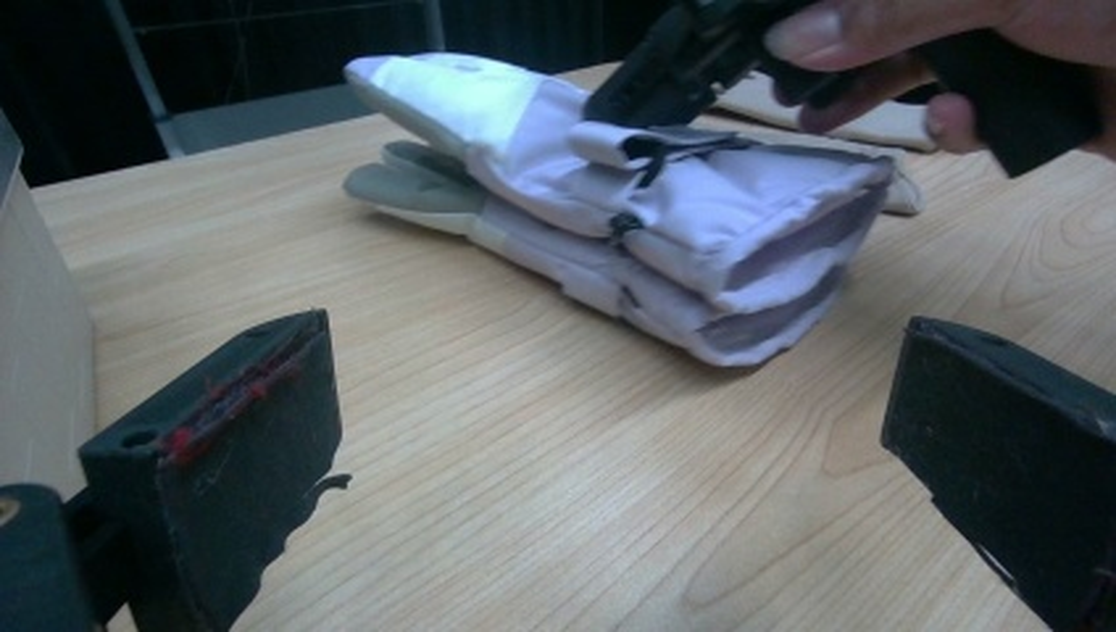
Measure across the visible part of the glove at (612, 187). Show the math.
Real size ≈ 18.6 cm
Edges: (428, 141), (857, 249)
Size in the image = √((857 − 428)² + (249 − 141)²) = 442 px
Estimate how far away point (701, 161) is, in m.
0.21
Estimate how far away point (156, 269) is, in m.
0.28
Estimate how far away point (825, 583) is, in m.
0.13
